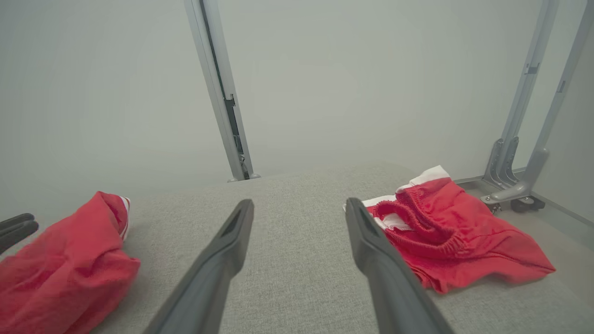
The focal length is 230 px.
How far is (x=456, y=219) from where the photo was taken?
0.258 metres

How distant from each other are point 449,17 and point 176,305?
87.0cm

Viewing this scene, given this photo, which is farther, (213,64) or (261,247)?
(213,64)

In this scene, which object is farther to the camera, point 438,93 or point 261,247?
point 438,93

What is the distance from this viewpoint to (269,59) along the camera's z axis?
62.8 cm

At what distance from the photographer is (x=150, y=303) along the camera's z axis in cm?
22.6

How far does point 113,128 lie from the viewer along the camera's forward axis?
24.86 inches

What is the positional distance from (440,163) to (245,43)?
0.776m

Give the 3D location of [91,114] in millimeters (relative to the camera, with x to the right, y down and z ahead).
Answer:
(-551, -140, 606)

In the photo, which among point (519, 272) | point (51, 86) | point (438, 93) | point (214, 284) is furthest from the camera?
point (438, 93)

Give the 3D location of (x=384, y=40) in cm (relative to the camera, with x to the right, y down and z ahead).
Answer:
(25.2, -35.6, 64.1)

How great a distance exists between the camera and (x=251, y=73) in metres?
0.639

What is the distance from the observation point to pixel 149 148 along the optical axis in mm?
671

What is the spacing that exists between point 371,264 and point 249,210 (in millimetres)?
52

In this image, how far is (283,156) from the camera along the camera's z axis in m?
0.760

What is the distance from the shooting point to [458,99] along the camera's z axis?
0.743m

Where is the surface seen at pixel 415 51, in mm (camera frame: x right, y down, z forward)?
(351, -337, 663)

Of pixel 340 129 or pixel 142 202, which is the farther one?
pixel 340 129

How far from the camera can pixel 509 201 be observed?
79.6 cm

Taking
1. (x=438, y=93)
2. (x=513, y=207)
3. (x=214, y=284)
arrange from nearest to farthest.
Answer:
(x=214, y=284), (x=438, y=93), (x=513, y=207)

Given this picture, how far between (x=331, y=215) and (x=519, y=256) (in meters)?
0.206

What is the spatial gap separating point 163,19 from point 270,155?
45.4 centimetres

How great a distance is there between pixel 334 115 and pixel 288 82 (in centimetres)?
17.3
